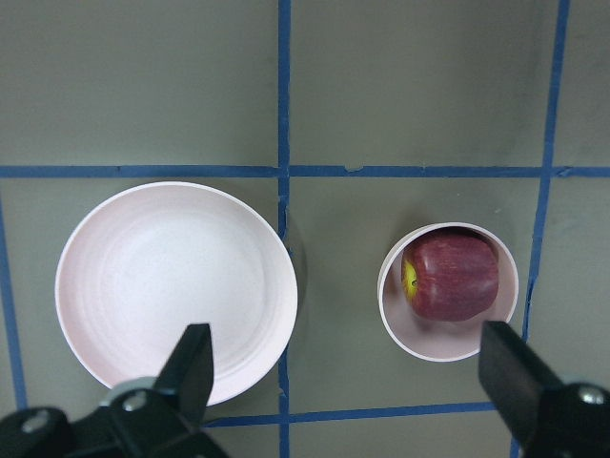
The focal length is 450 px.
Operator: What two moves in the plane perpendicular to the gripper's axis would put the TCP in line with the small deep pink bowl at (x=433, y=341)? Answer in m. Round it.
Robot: right: 0.09, then down: 0.11
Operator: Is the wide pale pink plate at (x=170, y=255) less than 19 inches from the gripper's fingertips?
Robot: Yes.
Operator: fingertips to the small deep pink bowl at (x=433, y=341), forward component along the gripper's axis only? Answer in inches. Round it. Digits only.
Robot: 9
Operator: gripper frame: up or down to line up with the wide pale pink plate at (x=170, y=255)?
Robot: down
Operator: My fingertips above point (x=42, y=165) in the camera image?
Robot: No.
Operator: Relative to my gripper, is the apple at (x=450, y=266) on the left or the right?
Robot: right
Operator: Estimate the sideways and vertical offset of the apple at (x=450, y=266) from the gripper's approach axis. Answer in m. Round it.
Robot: right: 0.10, then down: 0.04
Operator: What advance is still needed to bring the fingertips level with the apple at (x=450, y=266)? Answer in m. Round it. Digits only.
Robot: 0.20
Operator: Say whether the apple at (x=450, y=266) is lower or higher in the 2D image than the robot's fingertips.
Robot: Higher.
